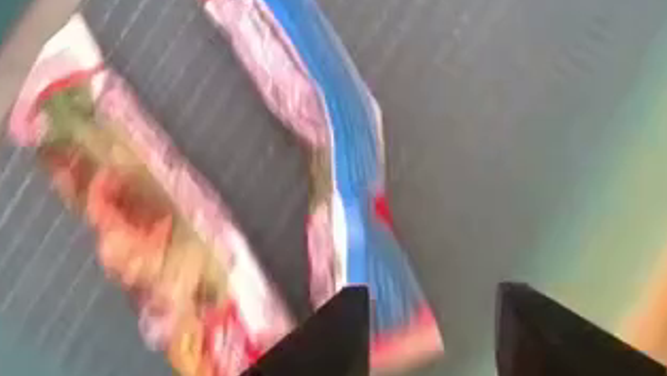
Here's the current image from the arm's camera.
Q: Which is nearer to the camera, would you say: point (510,181) or point (202,215)? Reply in plain English.
A: Should be point (202,215).
Q: How far does the camera sit from point (137,272)? Use millimetres. Reply in plain English.
A: Close to 176 millimetres.
Q: Is point (338,204) further back in the scene than point (209,28)?
A: No.
Q: If you measured straight from point (338,204) to point (137,272) with a ruler, what would you get? Use millimetres. Reply in plain English.
A: Looks like 54 millimetres.
Q: Compute the norm of the vector from point (510,181) to point (389,24). Use millimetres. Reply in plain English.
A: About 61 millimetres, straight-line.
Q: What is the distance between the camera and point (389,24)? Use millimetres. Reply in plain English.
A: It's 212 millimetres away.
Q: I'd like the distance from the camera to point (445,171). Use millimetres. Reply in plain English.
A: Somewhere near 210 millimetres.
